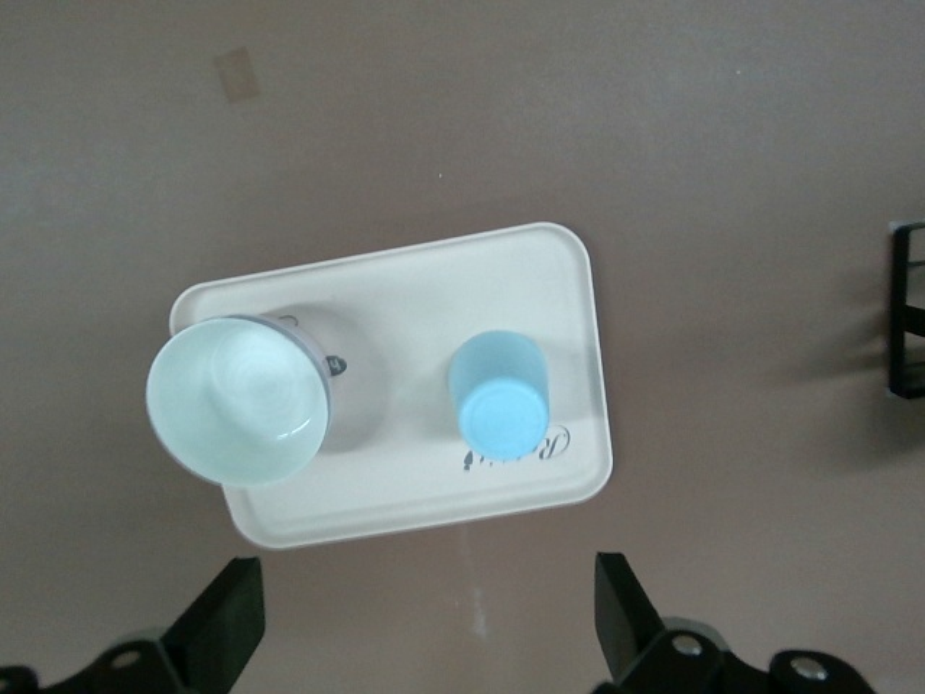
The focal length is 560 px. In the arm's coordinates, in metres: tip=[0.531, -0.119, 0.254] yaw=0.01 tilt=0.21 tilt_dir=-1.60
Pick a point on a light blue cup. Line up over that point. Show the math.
Light blue cup: pixel (499, 392)
Where the gripper would land: (455, 332)
Offset right in the picture: about 0.029 m
Offset up in the picture: about -0.013 m
Picture right, in the arm's axes = (cos(yaw), sin(yaw)) = (cos(0.01), sin(0.01)) = (1.000, 0.010)
Picture up, in the arm's axes = (-sin(yaw), cos(yaw)) = (-0.010, 1.000)
Move = offset right * picture right + offset up * picture up = 0.029 * (1.000, 0.010) + (-0.013) * (-0.010, 1.000) = (0.029, -0.013) m
New position = tip + move = (0.531, -0.119) + (0.029, -0.013) = (0.560, -0.132) m
Distance to move = sqrt(0.029^2 + (-0.013)^2) = 0.032 m
Already lined up (within 0.02 m)? 0.032 >= 0.02, so no
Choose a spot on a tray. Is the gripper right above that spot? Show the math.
Tray: pixel (571, 289)
Where the gripper would land: (455, 332)
Offset right in the picture: about 0.085 m
Offset up in the picture: about 0.030 m
Picture right, in the arm's axes = (cos(yaw), sin(yaw)) = (cos(0.01), sin(0.01)) = (1.000, 0.010)
Picture up, in the arm's axes = (-sin(yaw), cos(yaw)) = (-0.010, 1.000)
Move = offset right * picture right + offset up * picture up = 0.085 * (1.000, 0.010) + 0.030 * (-0.010, 1.000) = (0.085, 0.031) m
New position = tip + move = (0.531, -0.119) + (0.085, 0.031) = (0.616, -0.088) m
Distance to move = sqrt(0.085^2 + 0.031^2) = 0.090 m
Lined up (within 0.02 m)? 0.090 >= 0.02, so no
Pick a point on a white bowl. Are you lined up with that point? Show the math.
White bowl: pixel (234, 399)
Where the gripper would land: (455, 332)
Offset right in the picture: about -0.162 m
Offset up in the picture: about -0.043 m
Picture right, in the arm's axes = (cos(yaw), sin(yaw)) = (cos(0.01), sin(0.01)) = (1.000, 0.010)
Picture up, in the arm's axes = (-sin(yaw), cos(yaw)) = (-0.010, 1.000)
Move = offset right * picture right + offset up * picture up = -0.162 * (1.000, 0.010) + (-0.043) * (-0.010, 1.000) = (-0.162, -0.045) m
New position = tip + move = (0.531, -0.119) + (-0.162, -0.045) = (0.369, -0.164) m
Distance to move = sqrt((-0.162)^2 + (-0.045)^2) = 0.168 m
Lined up (within 0.02 m)? 0.168 >= 0.02, so no
